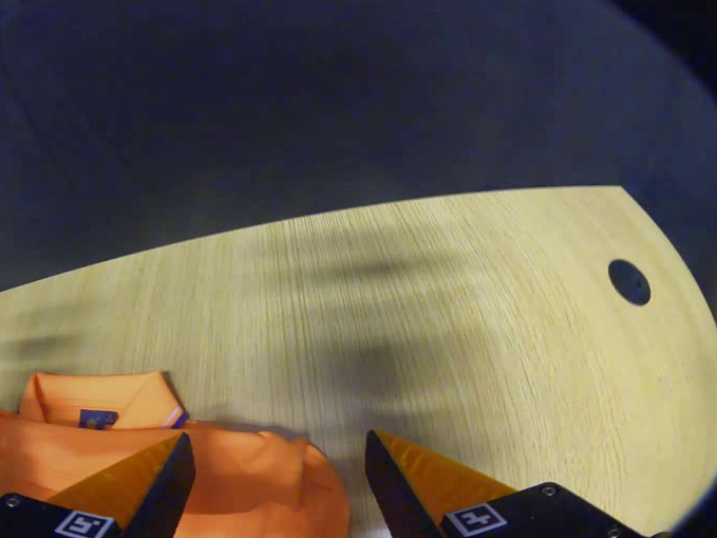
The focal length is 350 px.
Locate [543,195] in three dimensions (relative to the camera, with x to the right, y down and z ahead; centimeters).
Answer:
(21.3, -9.6, 33.2)

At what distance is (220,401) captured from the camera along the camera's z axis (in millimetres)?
195

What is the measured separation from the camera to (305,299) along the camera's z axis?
25.3 cm

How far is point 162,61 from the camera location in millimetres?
149

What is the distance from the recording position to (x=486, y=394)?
196 millimetres

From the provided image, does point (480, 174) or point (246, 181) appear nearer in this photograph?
point (246, 181)

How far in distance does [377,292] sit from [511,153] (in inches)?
7.63

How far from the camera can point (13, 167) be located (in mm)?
159

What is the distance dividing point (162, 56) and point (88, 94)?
6.2cm

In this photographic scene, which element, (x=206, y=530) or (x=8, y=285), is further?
(x=8, y=285)

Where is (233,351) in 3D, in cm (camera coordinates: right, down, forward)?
(-8.7, 6.6, 22.2)

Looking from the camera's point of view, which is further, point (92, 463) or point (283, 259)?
point (283, 259)

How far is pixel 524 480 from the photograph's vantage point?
0.152 m

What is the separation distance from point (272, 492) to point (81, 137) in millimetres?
304

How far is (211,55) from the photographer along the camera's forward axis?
0.515 feet

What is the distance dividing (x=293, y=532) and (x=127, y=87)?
0.327m

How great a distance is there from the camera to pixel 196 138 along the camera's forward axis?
8.26 inches

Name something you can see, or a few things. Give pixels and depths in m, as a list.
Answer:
- table [436, 333]: 0.229 m
- folded orange shirt [214, 524]: 0.127 m
